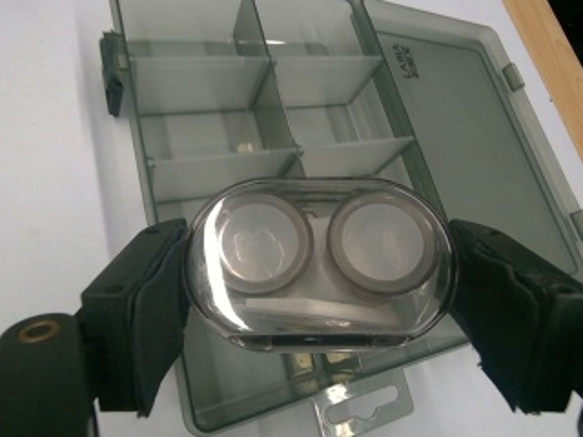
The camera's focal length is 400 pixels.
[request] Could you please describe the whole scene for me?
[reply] Two dark gripper jaws hold a small transparent case with two round pieces inside. Behind it, a translucent grey-green plastic box with divided compartments lies open on a white surface. A strip of wood-coloured material shows at the upper right corner.
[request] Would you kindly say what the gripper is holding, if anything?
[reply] A small clear case with rounded ends
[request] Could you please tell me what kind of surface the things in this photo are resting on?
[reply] They are resting on a plain white surface.
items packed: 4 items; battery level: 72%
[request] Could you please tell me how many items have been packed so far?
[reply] So far, 4 items have been packed.
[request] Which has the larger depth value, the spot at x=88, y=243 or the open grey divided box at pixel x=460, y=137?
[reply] open grey divided box at pixel x=460, y=137
